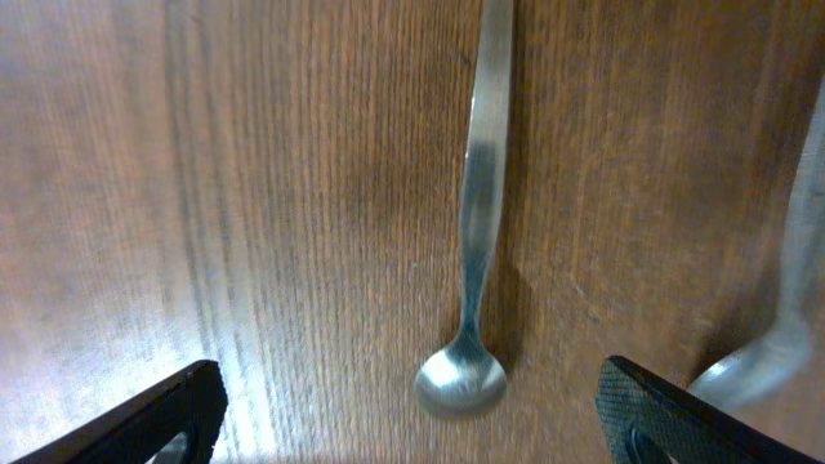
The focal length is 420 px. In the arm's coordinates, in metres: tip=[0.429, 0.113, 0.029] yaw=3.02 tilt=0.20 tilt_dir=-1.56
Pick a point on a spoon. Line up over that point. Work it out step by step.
Spoon: at (462, 378)
Going straight down, the gripper lands at: (414, 309)
Error right in the image ≈ 0.016 m
Error up in the image ≈ -0.021 m
Image right, in the arm's axes = (cos(yaw), sin(yaw)) = (cos(3.02), sin(3.02)) = (-0.993, 0.121)
Image up, in the arm's axes = (-sin(yaw), cos(yaw)) = (-0.121, -0.993)
Move = error right · image right + error up · image up = 0.016 · (-0.993, 0.121) + (-0.021) · (-0.121, -0.993) = (-0.013, 0.023) m
Goal = tip + move = (0.429, 0.113) + (-0.013, 0.023) = (0.416, 0.136) m
Length of the move = √((-0.013)² + 0.023²) = 0.026 m
Lined up before moving (within 0.02 m)? 0.026 ≥ 0.02, so no
